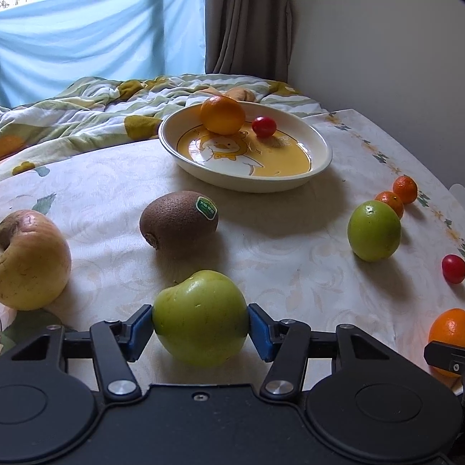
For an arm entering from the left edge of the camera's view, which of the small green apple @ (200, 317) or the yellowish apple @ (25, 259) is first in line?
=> the yellowish apple
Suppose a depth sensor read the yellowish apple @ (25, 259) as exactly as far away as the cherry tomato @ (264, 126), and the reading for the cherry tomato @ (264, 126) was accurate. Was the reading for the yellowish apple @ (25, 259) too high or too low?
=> too high
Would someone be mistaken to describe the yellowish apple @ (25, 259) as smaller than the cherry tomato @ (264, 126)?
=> yes
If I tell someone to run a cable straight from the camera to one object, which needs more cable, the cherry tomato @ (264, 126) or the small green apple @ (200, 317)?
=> the cherry tomato
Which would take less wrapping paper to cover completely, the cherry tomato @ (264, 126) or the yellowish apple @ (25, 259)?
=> the cherry tomato
